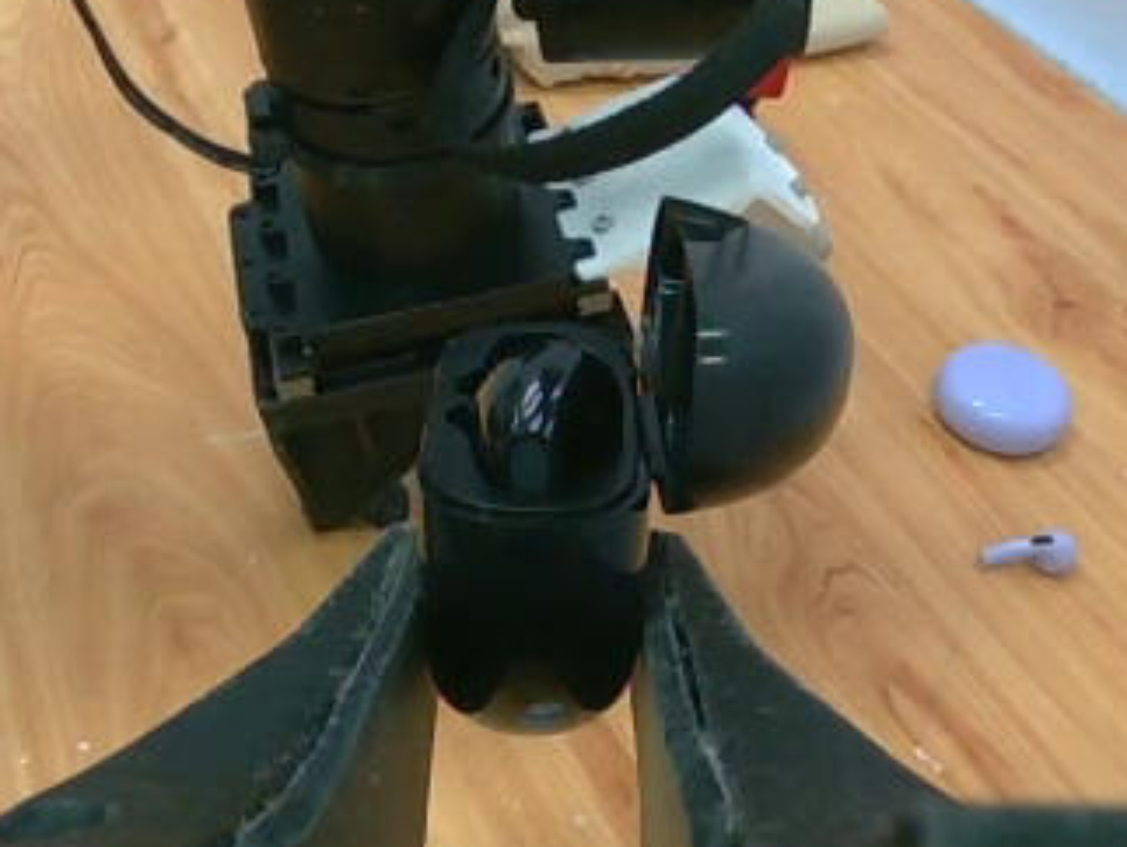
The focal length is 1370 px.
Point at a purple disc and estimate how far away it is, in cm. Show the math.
Position in the image: (1002, 397)
Edge pixels: (938, 377), (1070, 421)
Apparent size = sqrt((1070 - 938)^2 + (421 - 377)^2) = 139 px
Actual size ≈ 4.9 cm
Depth = focal length * actual size / apparent size = 1370 * 4.9 / 139 = 48.3 cm
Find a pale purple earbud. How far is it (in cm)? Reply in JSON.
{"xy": [1048, 551], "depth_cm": 44.4}
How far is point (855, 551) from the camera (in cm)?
44.6
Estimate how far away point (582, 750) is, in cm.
37.5
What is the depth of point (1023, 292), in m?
0.576
